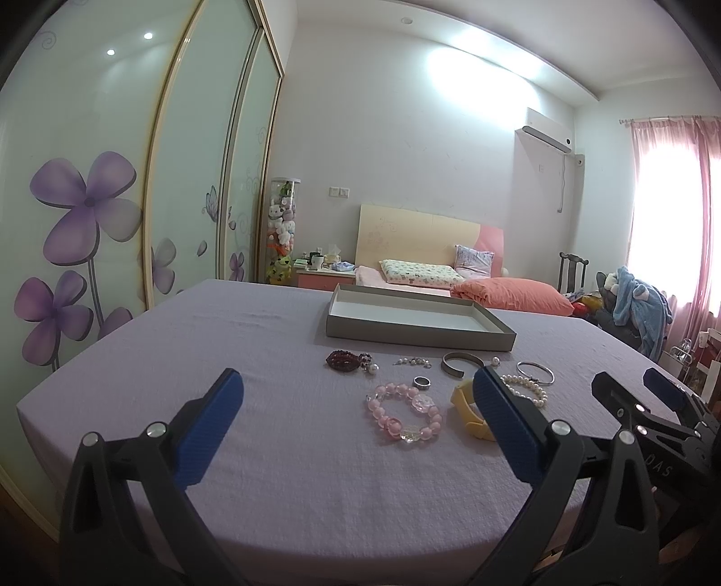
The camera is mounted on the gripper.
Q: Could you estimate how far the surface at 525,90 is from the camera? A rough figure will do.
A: 2.2 metres
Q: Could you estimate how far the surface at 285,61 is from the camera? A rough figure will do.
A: 1.9 metres
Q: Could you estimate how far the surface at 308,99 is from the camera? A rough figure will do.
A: 2.1 metres
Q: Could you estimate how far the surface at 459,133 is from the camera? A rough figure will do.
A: 2.3 metres
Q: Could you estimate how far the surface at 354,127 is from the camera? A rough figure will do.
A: 2.2 metres
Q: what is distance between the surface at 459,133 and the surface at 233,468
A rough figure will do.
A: 3.0 metres
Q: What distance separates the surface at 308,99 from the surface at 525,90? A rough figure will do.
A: 2.5 metres
